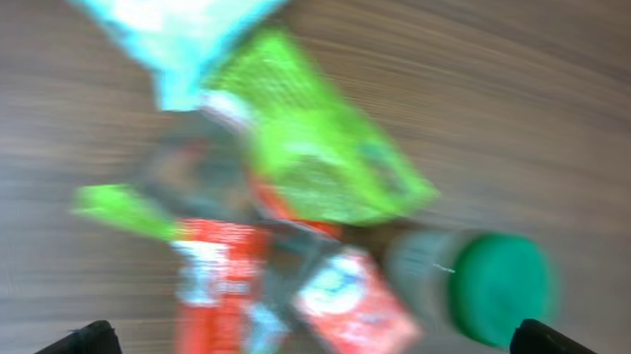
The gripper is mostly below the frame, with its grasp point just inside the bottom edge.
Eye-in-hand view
> how far do I still have to push forward to be even with the red-printed packet at (350, 309)
Answer in cm. Roughly is fine.
Approximately 12 cm
> Estimate depth: the round green lid at (501, 280). Answer in cm. Roughly is fine.
Approximately 22 cm
> Relative to where the hand is now, is the round green lid at (501, 280) left or right?
Right
